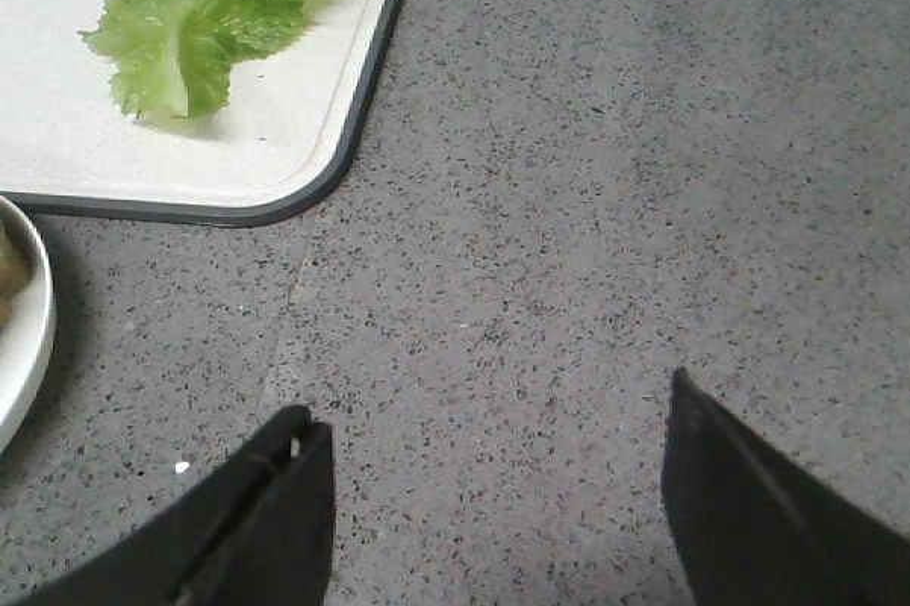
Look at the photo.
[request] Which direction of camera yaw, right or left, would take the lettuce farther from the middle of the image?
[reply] right
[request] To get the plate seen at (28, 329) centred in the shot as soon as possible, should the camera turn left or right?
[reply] left
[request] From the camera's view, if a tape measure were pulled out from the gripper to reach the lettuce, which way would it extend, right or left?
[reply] left
